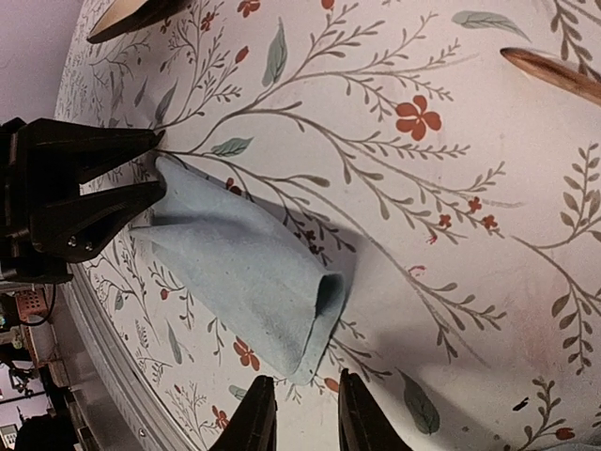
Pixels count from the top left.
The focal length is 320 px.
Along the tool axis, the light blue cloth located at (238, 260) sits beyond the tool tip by 4.9 cm.
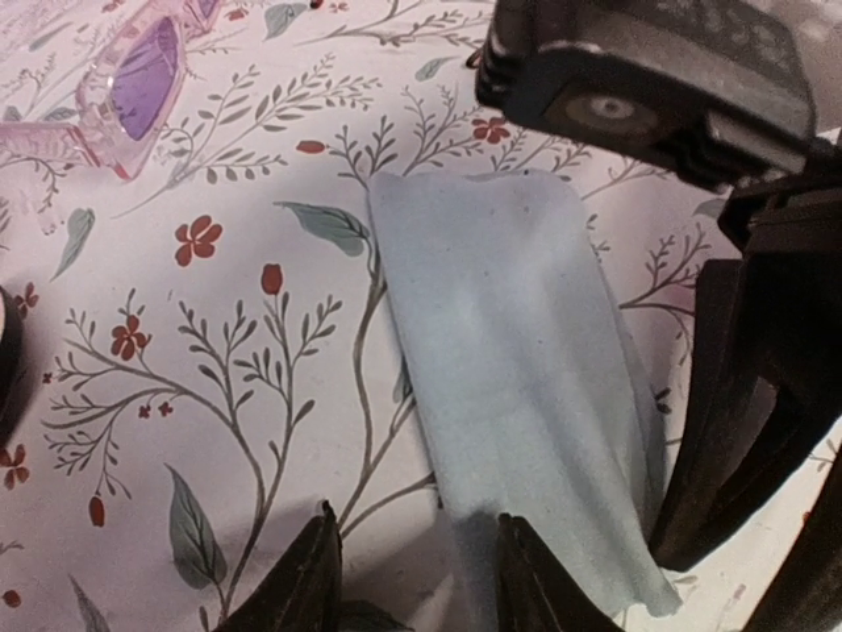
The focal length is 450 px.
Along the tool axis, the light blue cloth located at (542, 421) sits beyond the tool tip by 2.5 cm.
